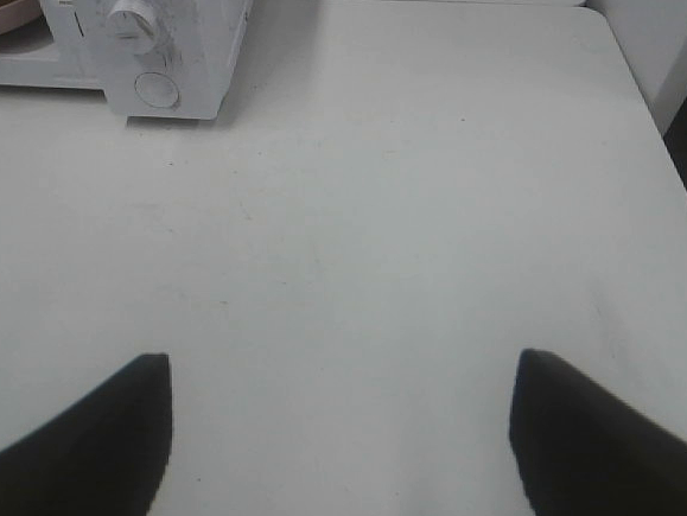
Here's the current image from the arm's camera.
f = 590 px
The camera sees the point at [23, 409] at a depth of 37 centimeters.
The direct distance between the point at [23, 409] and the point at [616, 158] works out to 50 centimeters.
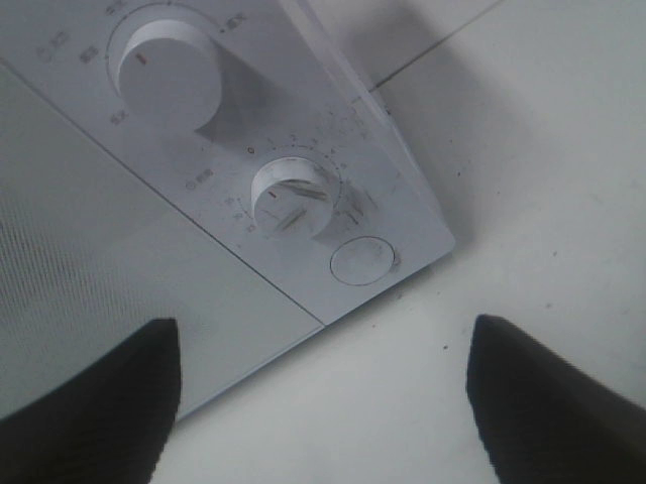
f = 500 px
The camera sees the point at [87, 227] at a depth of 24 centimeters.
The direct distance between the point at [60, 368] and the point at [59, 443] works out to 25 centimeters.
